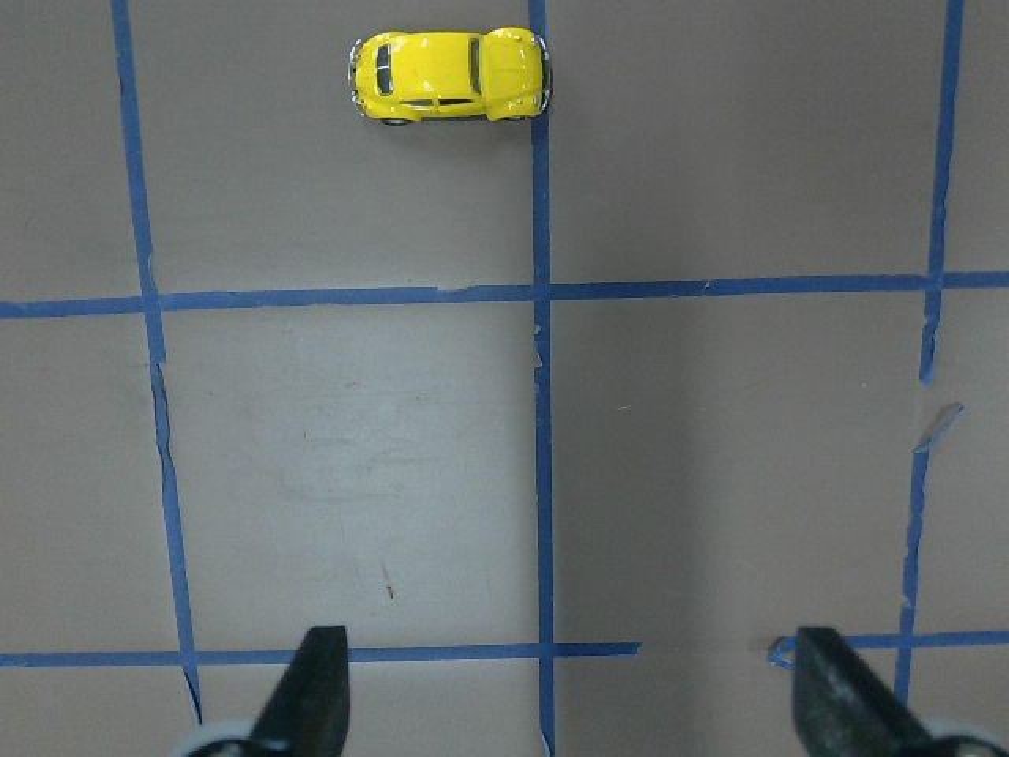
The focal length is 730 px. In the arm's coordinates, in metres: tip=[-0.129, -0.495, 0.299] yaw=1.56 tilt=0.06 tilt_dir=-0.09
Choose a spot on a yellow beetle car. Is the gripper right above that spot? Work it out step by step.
Yellow beetle car: at (415, 78)
Spot straight below the gripper: (530, 391)
Error right in the image ≈ -0.063 m
Error up in the image ≈ 0.181 m
Image right, in the arm's axes = (cos(yaw), sin(yaw)) = (cos(1.56), sin(1.56)) = (0.011, 1.000)
Image up, in the arm's axes = (-sin(yaw), cos(yaw)) = (-1.000, 0.011)
Move = error right * image right + error up * image up = -0.063 * (0.011, 1.000) + 0.181 * (-1.000, 0.011) = (-0.182, -0.061) m
New position = tip + move = (-0.129, -0.495) + (-0.182, -0.061) = (-0.311, -0.556) m
Length of the move = sqrt((-0.182)^2 + (-0.061)^2) = 0.192 m
Lined up (within 0.02 m)? 0.192 >= 0.02, so no
